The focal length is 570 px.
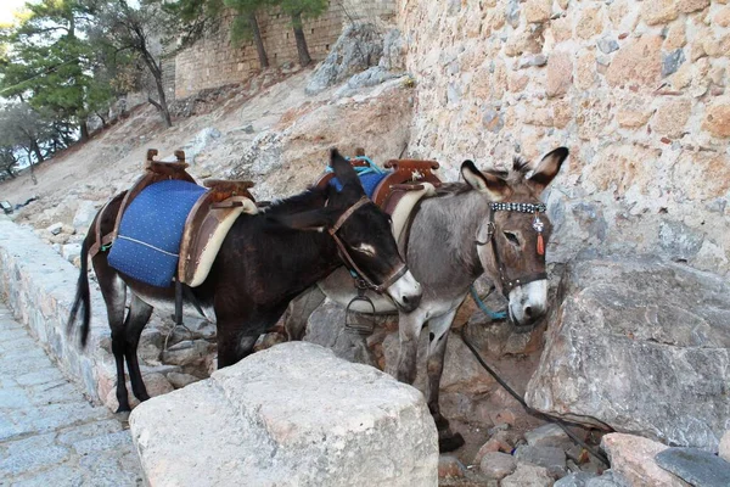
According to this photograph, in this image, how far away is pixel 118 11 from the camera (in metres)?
20.9

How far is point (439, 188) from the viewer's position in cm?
346

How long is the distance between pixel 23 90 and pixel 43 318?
2372 cm

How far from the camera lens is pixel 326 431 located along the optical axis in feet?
5.67

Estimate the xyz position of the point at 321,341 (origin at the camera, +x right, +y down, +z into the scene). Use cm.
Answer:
(-33, 74, 433)

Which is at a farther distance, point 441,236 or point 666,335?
point 441,236

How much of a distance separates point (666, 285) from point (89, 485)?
119 inches

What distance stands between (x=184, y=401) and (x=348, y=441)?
0.74 m

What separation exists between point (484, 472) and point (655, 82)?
2.26m

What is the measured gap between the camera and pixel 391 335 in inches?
158

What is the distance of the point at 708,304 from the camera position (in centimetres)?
272

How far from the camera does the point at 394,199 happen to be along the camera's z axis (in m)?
3.31

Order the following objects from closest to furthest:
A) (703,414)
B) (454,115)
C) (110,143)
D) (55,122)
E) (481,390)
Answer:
1. (703,414)
2. (481,390)
3. (454,115)
4. (110,143)
5. (55,122)

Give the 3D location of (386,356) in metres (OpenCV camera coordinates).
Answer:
(0.15, 0.77, 3.90)

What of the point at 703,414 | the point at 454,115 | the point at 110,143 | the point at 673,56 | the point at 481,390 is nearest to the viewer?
the point at 703,414

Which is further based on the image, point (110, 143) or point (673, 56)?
point (110, 143)

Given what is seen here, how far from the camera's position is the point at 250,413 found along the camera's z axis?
1.94 meters

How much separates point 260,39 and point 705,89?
64.4ft

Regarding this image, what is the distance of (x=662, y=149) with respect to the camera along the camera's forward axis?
310cm

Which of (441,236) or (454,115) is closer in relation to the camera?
(441,236)

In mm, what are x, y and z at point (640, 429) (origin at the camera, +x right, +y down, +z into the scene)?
(1181, 795, 2443)

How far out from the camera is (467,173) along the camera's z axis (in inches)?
110

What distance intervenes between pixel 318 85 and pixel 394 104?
5.88 metres
